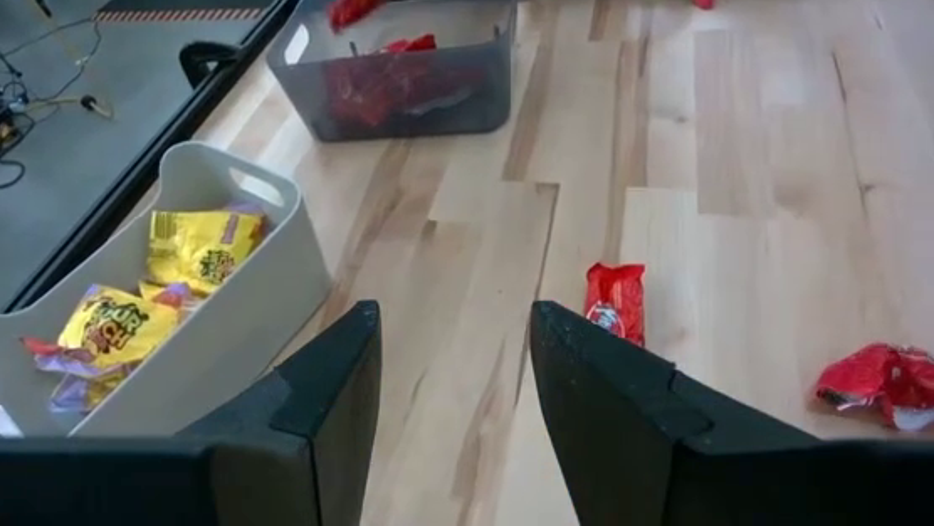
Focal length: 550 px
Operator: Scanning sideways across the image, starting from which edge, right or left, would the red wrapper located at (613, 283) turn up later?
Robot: left
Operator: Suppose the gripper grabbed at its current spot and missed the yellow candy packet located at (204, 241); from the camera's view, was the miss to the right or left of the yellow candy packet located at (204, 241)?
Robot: right
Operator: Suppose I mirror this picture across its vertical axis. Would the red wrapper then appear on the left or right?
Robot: left
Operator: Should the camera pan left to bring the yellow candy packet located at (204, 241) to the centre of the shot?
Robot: yes
